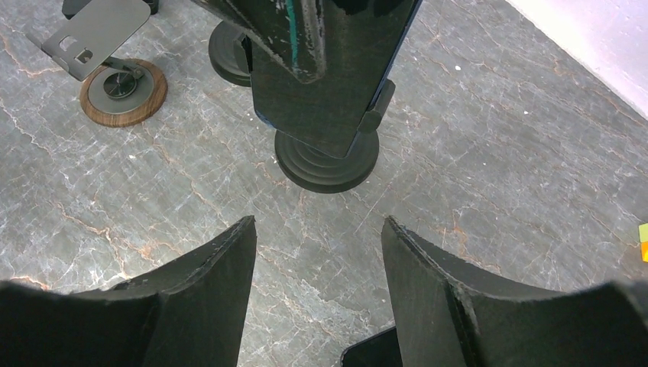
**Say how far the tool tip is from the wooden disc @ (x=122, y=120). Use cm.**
The wooden disc @ (x=122, y=120) lies roughly 31.2 cm from the fingertips.

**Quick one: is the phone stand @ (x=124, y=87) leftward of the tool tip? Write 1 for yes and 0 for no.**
1

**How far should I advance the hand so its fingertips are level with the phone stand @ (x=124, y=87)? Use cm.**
Counting only the direction the gripper points, the phone stand @ (x=124, y=87) is ahead of the jaw tips by 23.3 cm.

